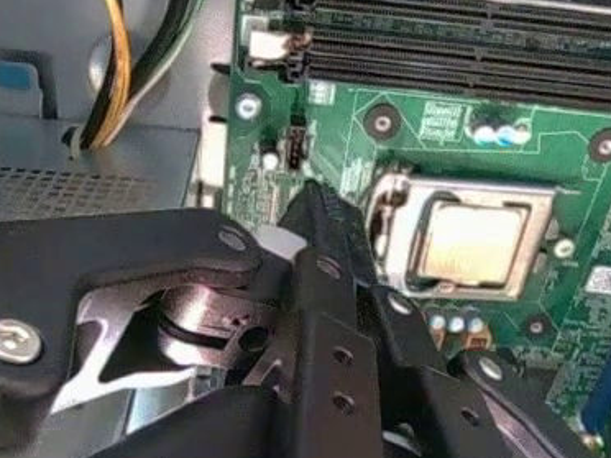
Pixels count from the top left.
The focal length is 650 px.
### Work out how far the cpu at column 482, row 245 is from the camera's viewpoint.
It's roughly 0.230 meters from the lens.

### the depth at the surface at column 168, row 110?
Roughly 0.218 meters.

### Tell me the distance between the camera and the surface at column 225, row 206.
Roughly 0.225 meters from the viewpoint.

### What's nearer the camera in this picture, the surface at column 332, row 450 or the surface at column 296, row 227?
the surface at column 332, row 450

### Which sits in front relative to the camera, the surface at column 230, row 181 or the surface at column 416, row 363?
The surface at column 416, row 363 is the nearer one.

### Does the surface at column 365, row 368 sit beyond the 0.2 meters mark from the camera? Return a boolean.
False

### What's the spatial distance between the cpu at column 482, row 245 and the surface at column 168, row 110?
Around 0.117 meters.

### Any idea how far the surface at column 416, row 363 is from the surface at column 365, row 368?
Close to 0.020 meters.

